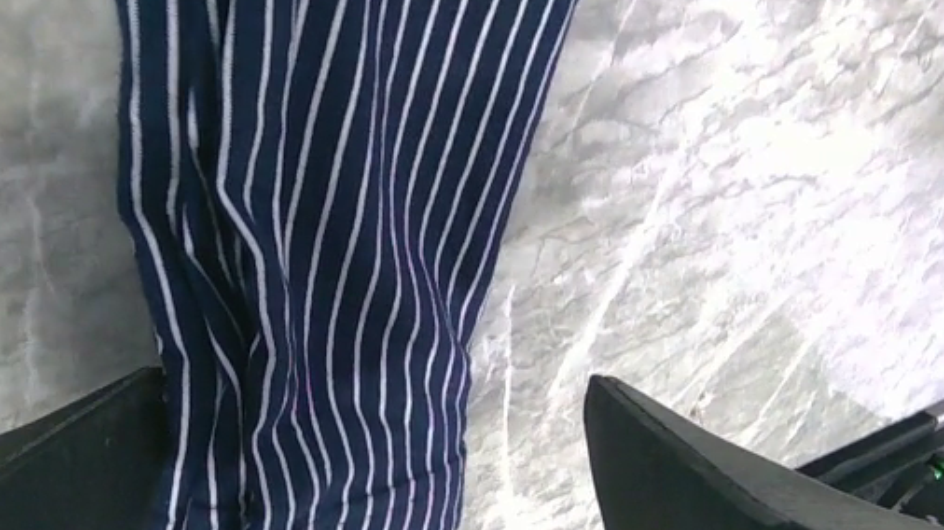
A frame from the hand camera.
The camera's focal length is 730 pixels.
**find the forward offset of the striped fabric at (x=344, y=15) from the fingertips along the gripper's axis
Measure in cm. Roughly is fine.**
It's 4 centimeters.

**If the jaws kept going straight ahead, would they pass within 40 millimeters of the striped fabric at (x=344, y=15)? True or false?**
false

